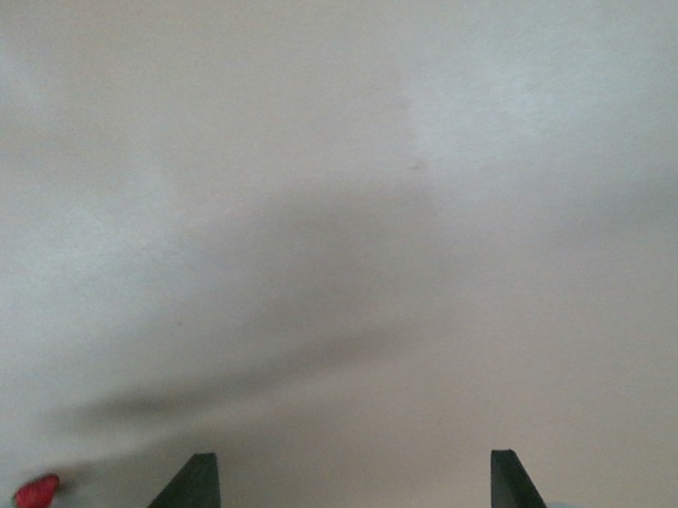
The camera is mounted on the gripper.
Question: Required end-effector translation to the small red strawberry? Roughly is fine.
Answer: left by 32 centimeters; down by 17 centimeters; forward by 26 centimeters

